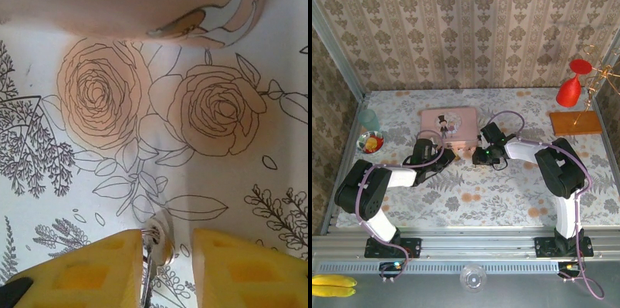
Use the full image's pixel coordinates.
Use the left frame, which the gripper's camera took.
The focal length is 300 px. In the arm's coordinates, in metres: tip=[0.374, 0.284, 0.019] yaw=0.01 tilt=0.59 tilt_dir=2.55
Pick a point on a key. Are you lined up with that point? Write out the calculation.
Key: pixel (151, 252)
Spot straight below the gripper: (175, 236)
Offset right in the image: about -0.009 m
Offset up in the image: about -0.008 m
Image right, in the arm's axes = (cos(yaw), sin(yaw)) = (cos(0.01), sin(0.01)) = (1.000, 0.010)
Image up, in the arm's axes = (-sin(yaw), cos(yaw)) = (-0.010, 1.000)
Move = offset right * image right + offset up * image up = -0.009 * (1.000, 0.010) + (-0.008) * (-0.010, 1.000) = (-0.009, -0.008) m
Goal = tip + move = (0.374, 0.284) + (-0.009, -0.008) = (0.365, 0.276) m
Length of the move = sqrt((-0.009)^2 + (-0.008)^2) = 0.012 m
Lined up (within 0.02 m)? 0.012 < 0.02, so yes
